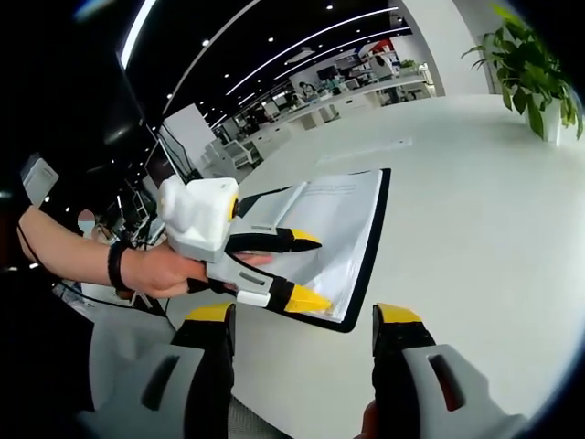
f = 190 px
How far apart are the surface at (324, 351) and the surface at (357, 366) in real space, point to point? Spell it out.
four centimetres
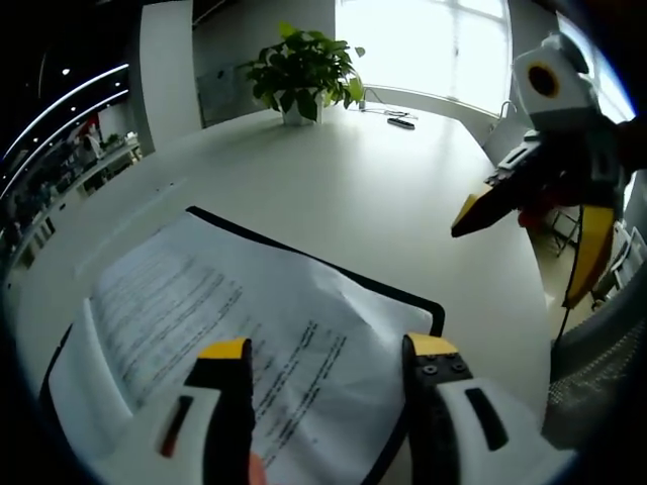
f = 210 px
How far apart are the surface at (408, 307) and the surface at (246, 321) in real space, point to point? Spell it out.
eleven centimetres
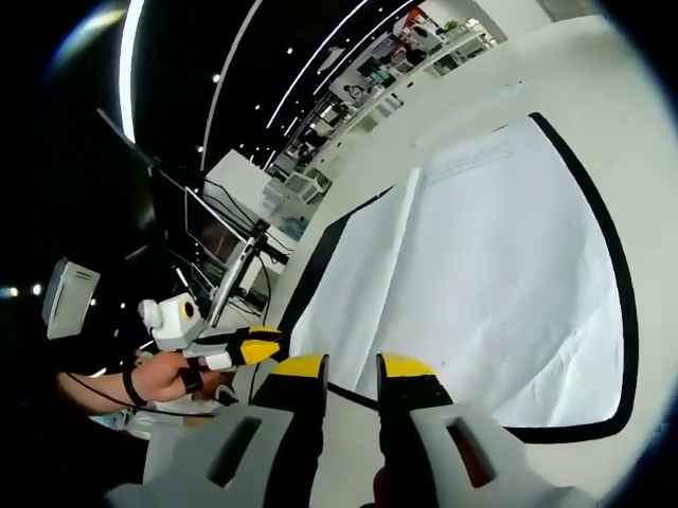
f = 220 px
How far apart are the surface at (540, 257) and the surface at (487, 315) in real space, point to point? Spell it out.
five centimetres
